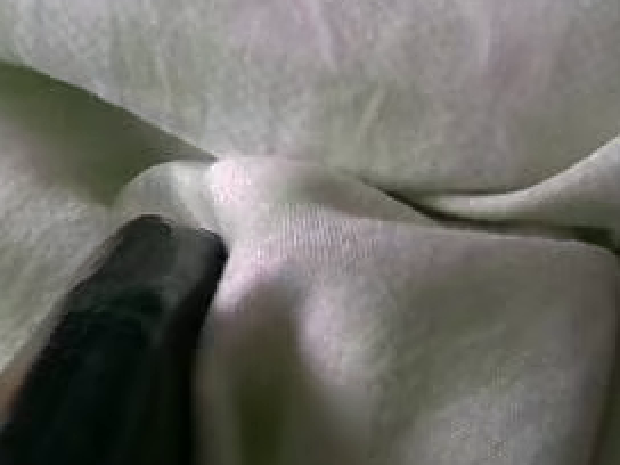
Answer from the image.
Query: Check: the spot at (393,156) nearer than 2 inches to camera? Write 1 for yes and 0 for no.
Result: 0
Query: depth of the spot at (87,3)
Result: Its depth is about 3.6 inches.
Query: how far is the spot at (87,3) from the spot at (345,249) in real life
Result: Somewhere around 1.4 inches.
Query: depth from camera for the spot at (128,96)
Result: About 3.7 inches from the camera.
Query: Is distance camera to the spot at (413,447) smaller than 1.2 inches? Write 1 for yes and 0 for no.
Result: 0
Query: From the camera, how far is the spot at (249,167)?
Result: Maybe 3.6 inches.
